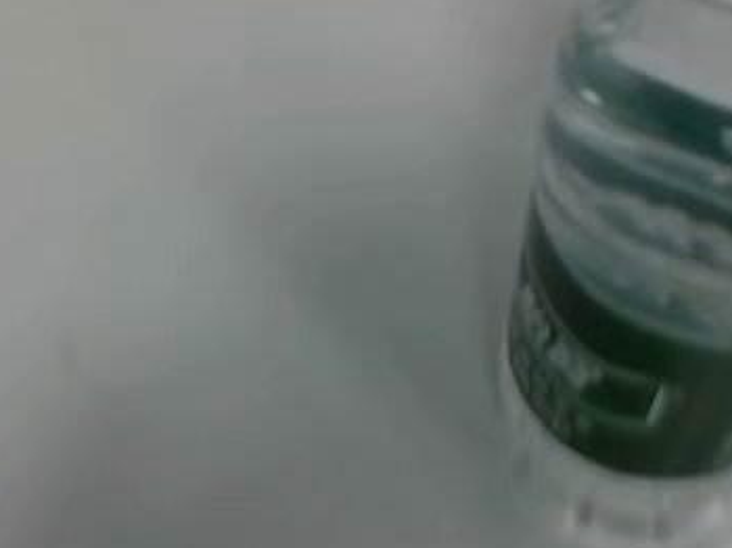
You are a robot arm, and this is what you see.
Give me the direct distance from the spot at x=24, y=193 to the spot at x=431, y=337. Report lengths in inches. Looks like 4.1 inches.
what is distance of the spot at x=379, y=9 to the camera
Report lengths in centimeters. 34.1 centimeters, roughly.
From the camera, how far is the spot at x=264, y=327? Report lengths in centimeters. I'd say 28.8 centimeters.
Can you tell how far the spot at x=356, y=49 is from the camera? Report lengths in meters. About 0.333 meters.
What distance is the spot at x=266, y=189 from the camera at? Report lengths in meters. The spot at x=266, y=189 sits about 0.309 meters away.
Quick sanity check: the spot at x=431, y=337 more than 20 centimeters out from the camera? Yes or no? Yes
